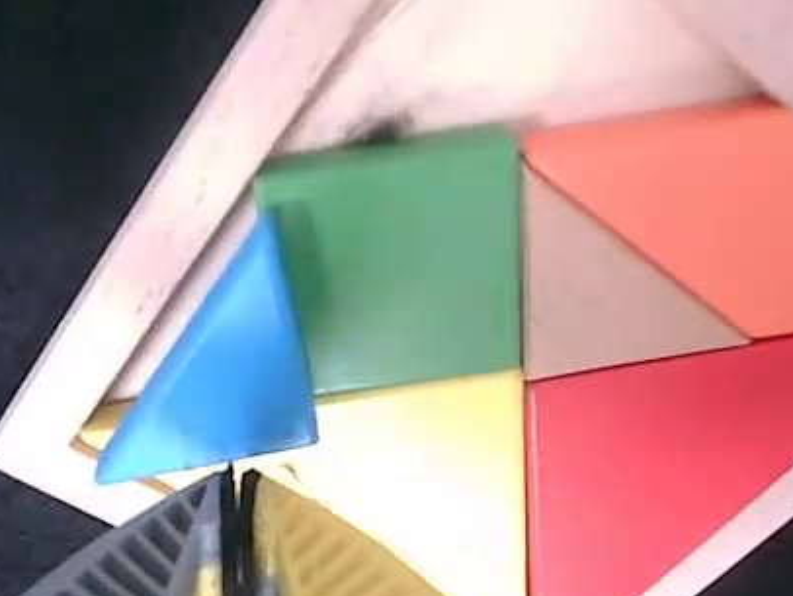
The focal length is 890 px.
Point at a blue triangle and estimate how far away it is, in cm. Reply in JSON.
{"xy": [223, 364], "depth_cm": 13.0}
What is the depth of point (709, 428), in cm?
14.6
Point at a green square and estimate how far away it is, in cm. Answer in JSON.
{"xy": [409, 256], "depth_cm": 12.7}
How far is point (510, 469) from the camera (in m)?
0.149
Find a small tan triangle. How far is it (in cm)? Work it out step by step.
Location: (606, 296)
Edges: (541, 378), (637, 255)
Size in the image = sqrt((637 - 541)^2 + (378 - 255)^2) = 156 px
Real size: about 2.3 cm
Depth = focal length * real size / size in the image = 890 * 2.3 / 156 = 13.1 cm
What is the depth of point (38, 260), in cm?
12.9
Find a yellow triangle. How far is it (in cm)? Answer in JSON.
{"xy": [428, 489], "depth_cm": 15.0}
